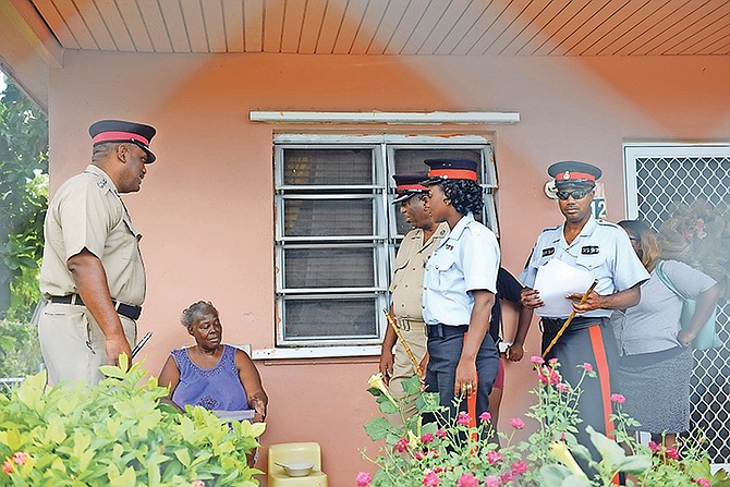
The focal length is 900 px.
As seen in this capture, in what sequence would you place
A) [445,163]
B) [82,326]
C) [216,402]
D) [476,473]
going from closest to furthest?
[476,473] → [82,326] → [445,163] → [216,402]

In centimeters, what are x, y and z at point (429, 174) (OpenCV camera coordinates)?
(26, -28, 366)

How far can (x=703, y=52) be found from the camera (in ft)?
16.6

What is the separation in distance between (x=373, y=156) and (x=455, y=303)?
1.66 metres

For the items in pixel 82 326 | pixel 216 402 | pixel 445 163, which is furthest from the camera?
pixel 216 402

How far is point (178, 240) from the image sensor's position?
4.72 metres

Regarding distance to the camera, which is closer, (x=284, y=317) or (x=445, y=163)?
(x=445, y=163)

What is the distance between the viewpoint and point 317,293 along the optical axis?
4863mm

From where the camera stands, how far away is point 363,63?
4.92 meters

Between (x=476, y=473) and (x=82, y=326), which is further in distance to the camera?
(x=82, y=326)

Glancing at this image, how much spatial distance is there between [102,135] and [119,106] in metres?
1.57

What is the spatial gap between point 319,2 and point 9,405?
268 centimetres

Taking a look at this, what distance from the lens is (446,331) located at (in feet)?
11.6

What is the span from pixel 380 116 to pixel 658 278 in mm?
1679

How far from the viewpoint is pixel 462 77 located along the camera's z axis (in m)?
5.00

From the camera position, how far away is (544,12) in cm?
426

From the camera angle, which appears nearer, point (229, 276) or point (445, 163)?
point (445, 163)

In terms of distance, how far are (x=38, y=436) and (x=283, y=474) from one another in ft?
9.14

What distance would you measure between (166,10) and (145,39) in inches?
17.5

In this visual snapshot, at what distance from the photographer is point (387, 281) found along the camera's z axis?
487 cm

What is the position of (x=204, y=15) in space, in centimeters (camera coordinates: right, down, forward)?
(-75, -107, 423)

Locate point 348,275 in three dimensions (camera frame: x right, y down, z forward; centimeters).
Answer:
(-9, 17, 493)

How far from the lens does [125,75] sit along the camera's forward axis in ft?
15.6
